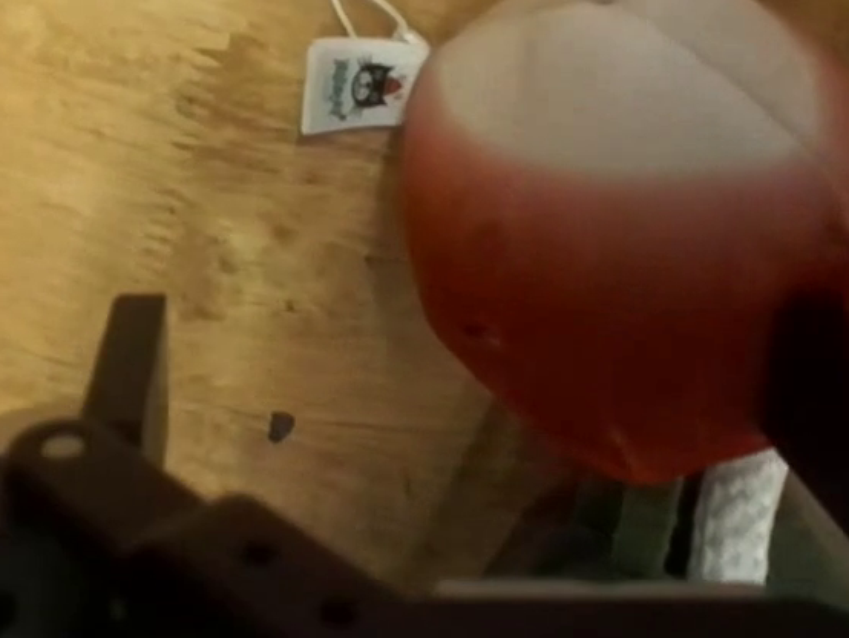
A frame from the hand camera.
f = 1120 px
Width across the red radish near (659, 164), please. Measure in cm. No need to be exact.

7 centimetres.

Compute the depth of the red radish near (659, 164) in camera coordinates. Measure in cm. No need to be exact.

15 centimetres.

